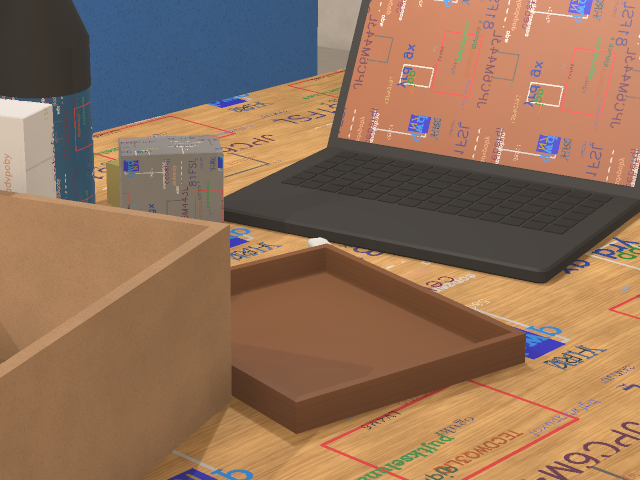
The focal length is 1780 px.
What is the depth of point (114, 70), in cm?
195.7
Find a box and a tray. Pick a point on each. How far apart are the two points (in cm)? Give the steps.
Box: at (173, 176), depth ≈ 140.0 cm
Tray: at (350, 338), depth ≈ 124.2 cm
Offset across the image ≈ 18.1 cm
Depth offset = 140.0 − 124.2 = 15.8 cm
Distance = √(offset across the image² + depth offset²) = √(18.1² + 15.8²) = 24.0 cm
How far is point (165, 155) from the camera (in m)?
1.393
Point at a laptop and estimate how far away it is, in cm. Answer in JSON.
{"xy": [473, 137], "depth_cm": 159.3}
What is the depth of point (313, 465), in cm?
106.3
